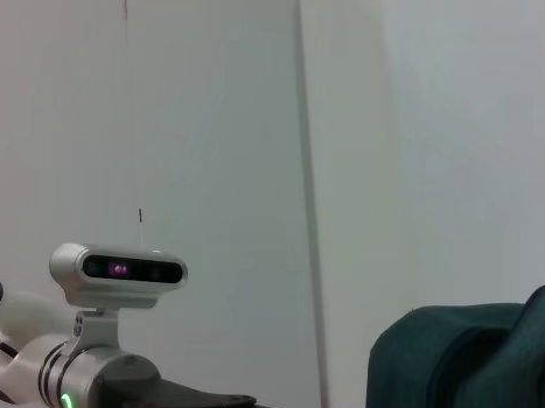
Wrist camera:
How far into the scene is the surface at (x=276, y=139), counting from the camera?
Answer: 1.41 metres
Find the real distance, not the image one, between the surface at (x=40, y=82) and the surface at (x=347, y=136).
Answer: 0.57 metres
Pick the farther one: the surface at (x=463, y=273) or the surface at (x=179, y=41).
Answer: the surface at (x=179, y=41)
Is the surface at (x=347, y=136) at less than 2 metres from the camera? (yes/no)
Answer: yes
